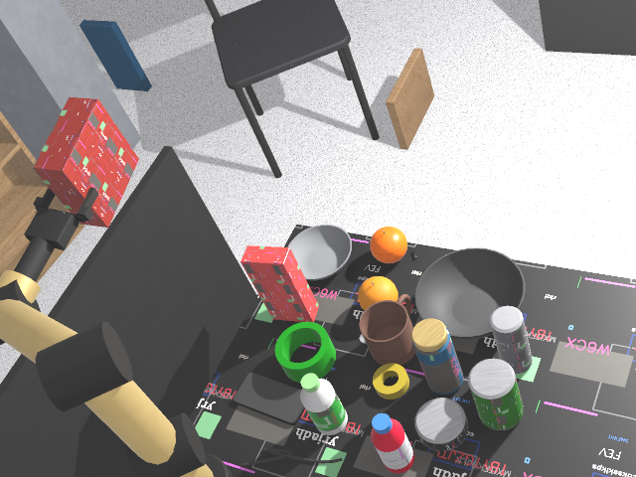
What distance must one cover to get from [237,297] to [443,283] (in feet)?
2.256

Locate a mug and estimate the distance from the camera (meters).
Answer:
(387, 326), 1.697 meters

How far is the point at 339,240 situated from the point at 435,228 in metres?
1.164

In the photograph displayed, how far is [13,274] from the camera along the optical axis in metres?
1.594

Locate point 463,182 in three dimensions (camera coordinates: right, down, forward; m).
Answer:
(0.487, -0.188, 3.069)

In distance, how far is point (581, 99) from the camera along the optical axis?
124.16 inches

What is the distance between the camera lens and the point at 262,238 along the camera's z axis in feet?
10.424

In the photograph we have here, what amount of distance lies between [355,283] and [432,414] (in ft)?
1.184

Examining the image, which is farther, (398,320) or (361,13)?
(361,13)

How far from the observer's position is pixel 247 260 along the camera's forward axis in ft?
5.449

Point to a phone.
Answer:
(270, 398)

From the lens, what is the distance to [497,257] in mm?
1677

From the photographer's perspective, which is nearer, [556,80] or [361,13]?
[556,80]

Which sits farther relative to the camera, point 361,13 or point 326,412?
point 361,13

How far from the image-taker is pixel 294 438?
1.611 meters

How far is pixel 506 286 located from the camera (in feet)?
5.470

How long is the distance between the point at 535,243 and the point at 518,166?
0.340m

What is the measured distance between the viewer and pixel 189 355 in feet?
6.894

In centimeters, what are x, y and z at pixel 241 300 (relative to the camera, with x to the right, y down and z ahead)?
(-18.7, 15.3, 226.2)
